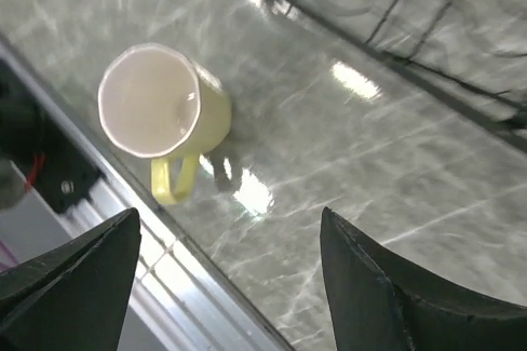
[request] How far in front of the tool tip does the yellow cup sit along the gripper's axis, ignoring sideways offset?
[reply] 0.200 meters
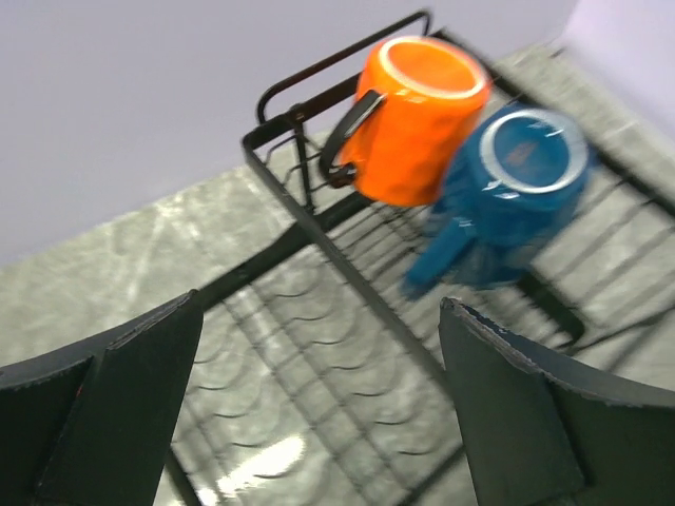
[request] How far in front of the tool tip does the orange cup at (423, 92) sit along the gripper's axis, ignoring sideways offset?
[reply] 0.148 meters
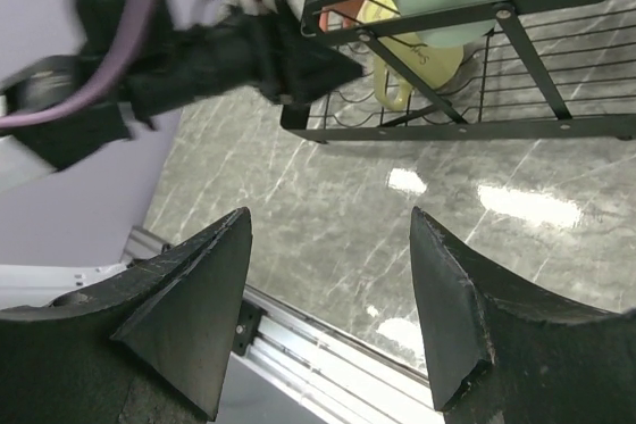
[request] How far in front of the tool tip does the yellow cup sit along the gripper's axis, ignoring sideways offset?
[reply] 0.312 meters
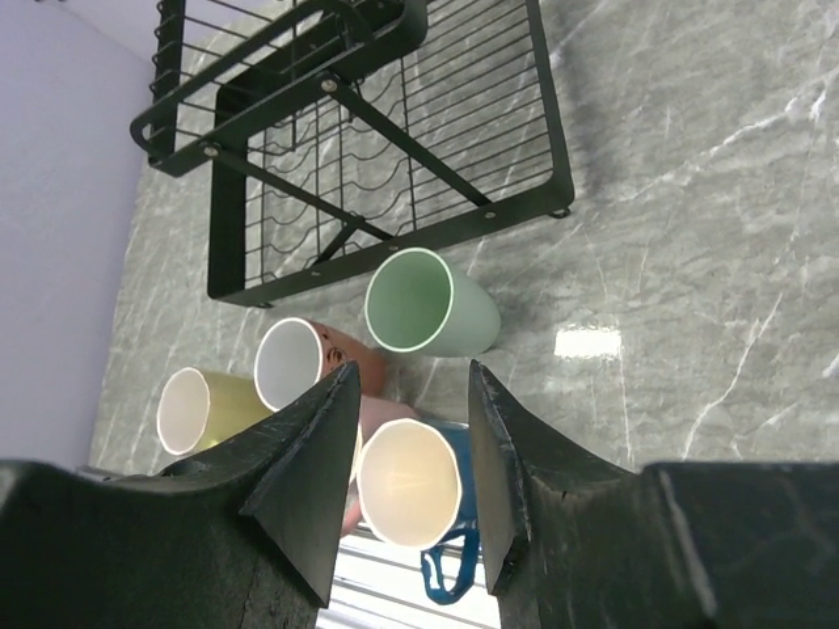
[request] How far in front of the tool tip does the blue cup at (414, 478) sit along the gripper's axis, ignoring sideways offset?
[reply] 0.058 meters
